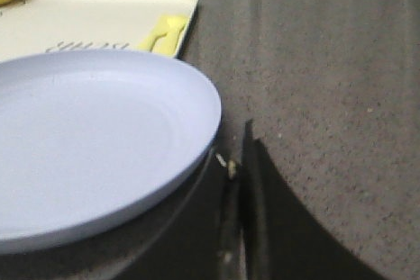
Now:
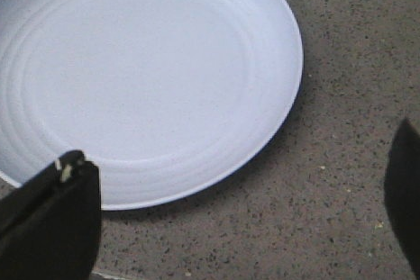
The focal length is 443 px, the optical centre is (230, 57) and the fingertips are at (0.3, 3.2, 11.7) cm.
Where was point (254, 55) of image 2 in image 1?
[179, 125]
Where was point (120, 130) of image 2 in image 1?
[34, 197]
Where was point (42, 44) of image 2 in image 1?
out of view
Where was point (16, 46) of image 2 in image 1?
out of view
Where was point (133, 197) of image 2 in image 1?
[33, 245]
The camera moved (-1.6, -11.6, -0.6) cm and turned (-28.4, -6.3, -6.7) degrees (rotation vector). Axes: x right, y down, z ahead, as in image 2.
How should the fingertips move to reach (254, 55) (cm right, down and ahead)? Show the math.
In image 1: (179, 125)
Lens distortion: small
Corrected for the turn = (179, 125) rotated by (28.4, 6.3, 6.7) degrees = (233, -105)
Shift in y = -105 - 55 = -160 px
Pixels from centre = -105 - 57 = -162 px
Depth = (focal length * move down - pixels from centre * move ahead) / shift = (443 * (-11.6) - (-162) * (-0.6)) / (-160) = (-5138.8 - 97.2) / (-160) = -5236 / (-160) = 32.7 cm
Right of the camera = (x - centre x) * depth / focal length = (254 - 230) * 32.7 / 443 = 1.8 cm
Down from the camera = (y - centre y) * depth / focal length = (55 - 57) * 32.7 / 443 = -0.1 cm
From the fingertips = (right, down, depth) - fingertips = (1.8, -0.1, 32.7) - (0.3, 3.2, 11.7) = (1.5, -3.3, 21.0) cm
Between the fingers? no
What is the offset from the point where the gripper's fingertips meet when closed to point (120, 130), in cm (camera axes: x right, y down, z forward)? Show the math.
In image 1: (34, 197)
Lens distortion: small
Corrected for the turn = (34, 197) rotated by (28.4, 6.3, 6.7) degrees = (92, -49)
Shift in y = -49 - 130 = -179 px
Pixels from centre = -49 - 57 = -106 px
Depth = (focal length * move down - pixels from centre * move ahead) / shift = (443 * (-11.6) - (-106) * (-0.6)) / (-179) = (-5138.8 - 63.6) / (-179) = -5202.4 / (-179) = 29.1 cm
Right of the camera = (x - centre x) * depth / focal length = (120 - 230) * 29.1 / 443 = -7.2 cm
Down from the camera = (y - centre y) * depth / focal length = (130 - 57) * 29.1 / 443 = 4.8 cm
From the fingertips = (right, down, depth) - fingertips = (-7.2, 4.8, 29.1) - (0.3, 3.2, 11.7) = (-7.5, 1.6, 17.4) cm
Between the fingers? no
